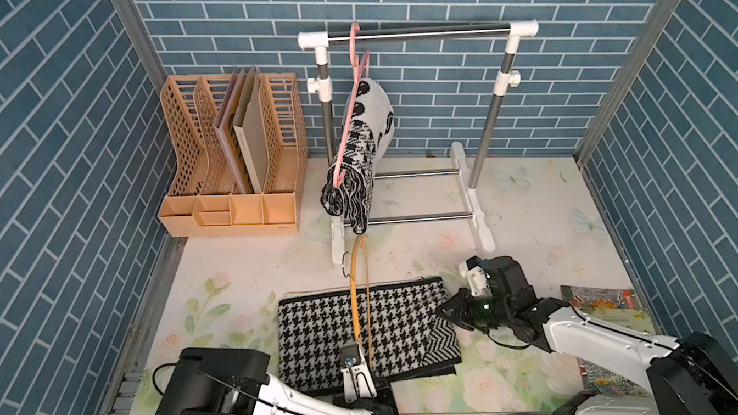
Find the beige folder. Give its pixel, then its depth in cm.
(251, 136), 89.2 cm
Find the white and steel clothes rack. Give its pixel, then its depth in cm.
(322, 89), 79.8 cm
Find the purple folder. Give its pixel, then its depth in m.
(233, 84), 0.959 m
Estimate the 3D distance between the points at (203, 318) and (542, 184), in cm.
97.2
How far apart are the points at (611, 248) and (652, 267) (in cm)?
9.7
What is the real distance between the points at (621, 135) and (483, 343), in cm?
67.8
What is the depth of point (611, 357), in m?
0.528
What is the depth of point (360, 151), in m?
0.799
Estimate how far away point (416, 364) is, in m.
0.819
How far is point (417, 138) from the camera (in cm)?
122.8
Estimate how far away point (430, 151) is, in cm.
126.3
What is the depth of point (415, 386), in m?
0.818
